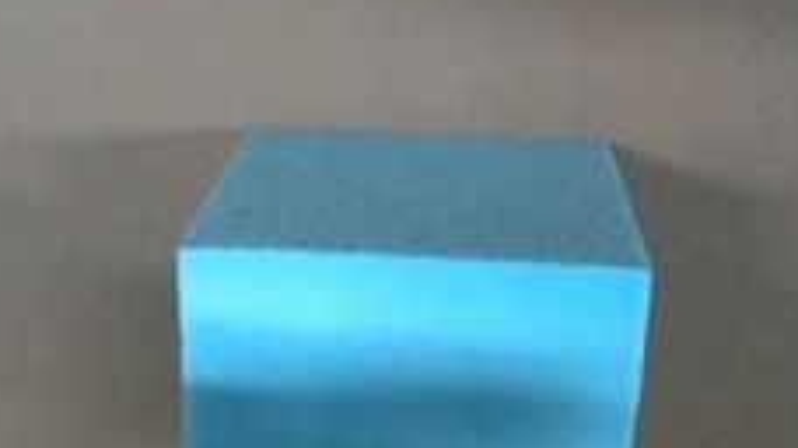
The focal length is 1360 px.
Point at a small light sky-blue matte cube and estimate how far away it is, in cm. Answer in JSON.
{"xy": [411, 306], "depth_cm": 16.7}
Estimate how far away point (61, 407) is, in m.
0.236
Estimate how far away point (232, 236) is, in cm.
17.1
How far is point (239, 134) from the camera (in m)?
0.226
